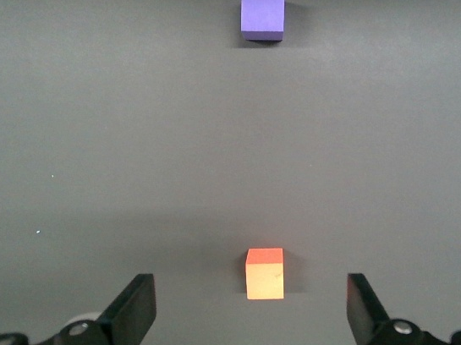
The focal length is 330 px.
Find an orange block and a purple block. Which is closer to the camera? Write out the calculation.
Orange block: pixel (265, 274), depth ≈ 53.2 cm
Purple block: pixel (262, 13), depth ≈ 46.6 cm
Compare the depths: 46.6 < 53.2
Closer to the camera: purple block
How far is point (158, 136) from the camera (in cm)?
55.5
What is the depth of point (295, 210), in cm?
57.0
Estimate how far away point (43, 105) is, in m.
0.552
